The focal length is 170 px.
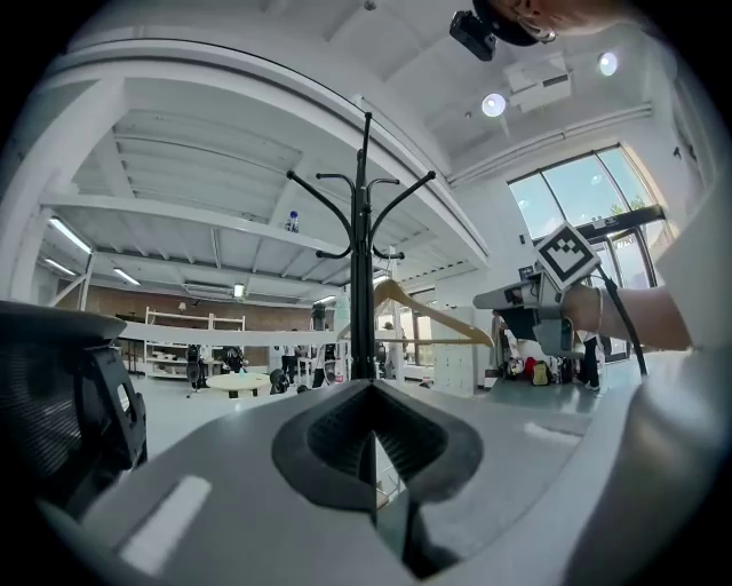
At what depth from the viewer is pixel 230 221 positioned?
0.517 meters

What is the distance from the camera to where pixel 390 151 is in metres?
1.244

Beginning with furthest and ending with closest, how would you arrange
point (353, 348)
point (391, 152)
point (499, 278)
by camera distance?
point (499, 278), point (391, 152), point (353, 348)

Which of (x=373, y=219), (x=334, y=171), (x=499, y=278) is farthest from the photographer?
(x=499, y=278)

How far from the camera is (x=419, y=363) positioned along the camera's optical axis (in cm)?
462.1

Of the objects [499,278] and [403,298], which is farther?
[499,278]

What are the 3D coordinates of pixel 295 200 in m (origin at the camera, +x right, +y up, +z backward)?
(-0.803, 1.003, -1.706)

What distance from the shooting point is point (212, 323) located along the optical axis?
3.273 meters

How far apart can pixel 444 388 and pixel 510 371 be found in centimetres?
141.9

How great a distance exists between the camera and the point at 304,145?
3.007ft

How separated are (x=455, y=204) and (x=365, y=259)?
2.277 meters

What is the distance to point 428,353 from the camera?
4.465 m

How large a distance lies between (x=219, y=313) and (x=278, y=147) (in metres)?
4.041

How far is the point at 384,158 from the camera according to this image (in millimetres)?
1201

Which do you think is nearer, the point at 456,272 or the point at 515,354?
the point at 515,354

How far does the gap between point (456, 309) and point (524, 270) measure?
160.2 centimetres

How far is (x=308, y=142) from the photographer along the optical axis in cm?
89.4

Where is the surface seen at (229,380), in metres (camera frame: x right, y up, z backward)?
(-1.974, -1.274, -1.903)

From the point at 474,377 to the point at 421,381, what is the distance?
4.778 ft

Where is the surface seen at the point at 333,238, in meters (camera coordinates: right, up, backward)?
(-0.529, 0.802, -2.539)

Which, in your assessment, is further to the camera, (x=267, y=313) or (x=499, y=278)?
(x=267, y=313)

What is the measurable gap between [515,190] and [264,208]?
16.135 feet

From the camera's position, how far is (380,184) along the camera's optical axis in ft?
4.323
